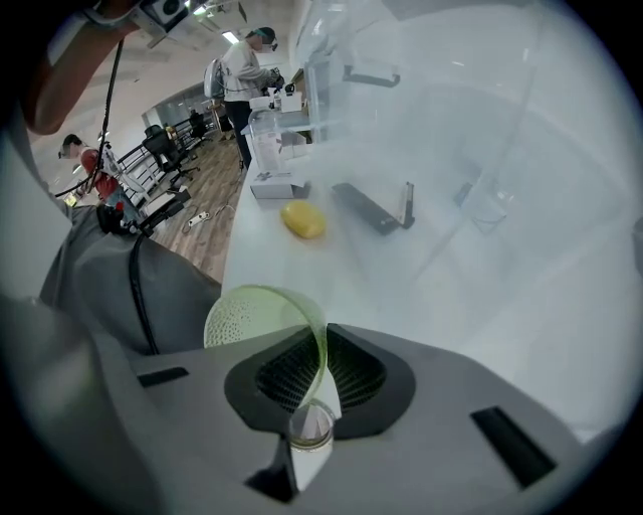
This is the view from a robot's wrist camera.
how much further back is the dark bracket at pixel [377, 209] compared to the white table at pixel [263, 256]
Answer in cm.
Approximately 5.1 centimeters.

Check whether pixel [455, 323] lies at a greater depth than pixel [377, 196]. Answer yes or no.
no

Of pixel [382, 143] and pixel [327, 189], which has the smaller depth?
Pixel [327, 189] is closer to the camera.

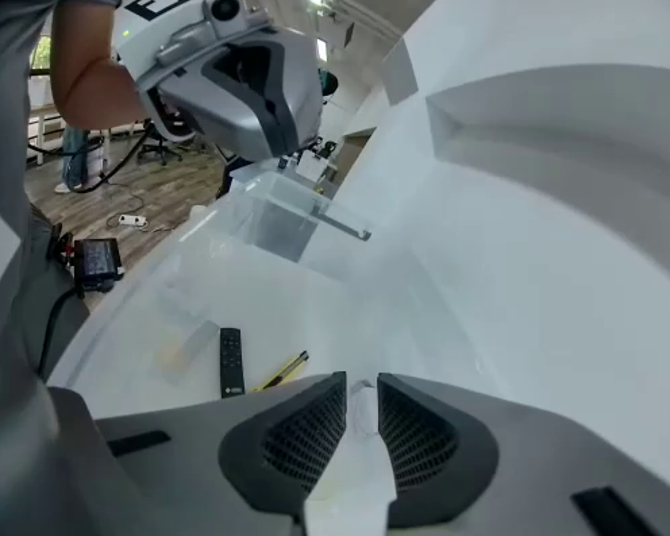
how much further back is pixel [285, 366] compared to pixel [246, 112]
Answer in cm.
Approximately 33.3 centimeters.

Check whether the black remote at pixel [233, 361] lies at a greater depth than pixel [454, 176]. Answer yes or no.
no

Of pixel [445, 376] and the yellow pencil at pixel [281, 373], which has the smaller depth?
Pixel [445, 376] is closer to the camera.

